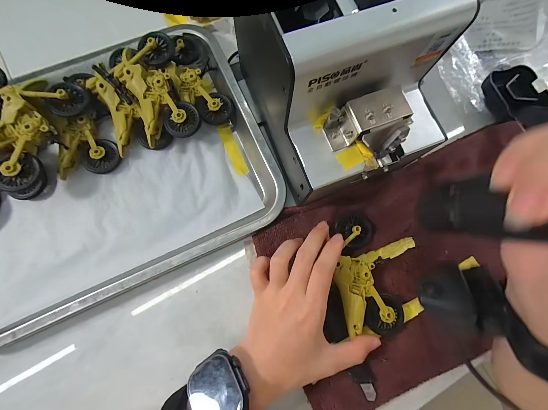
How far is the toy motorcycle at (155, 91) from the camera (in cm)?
25.7
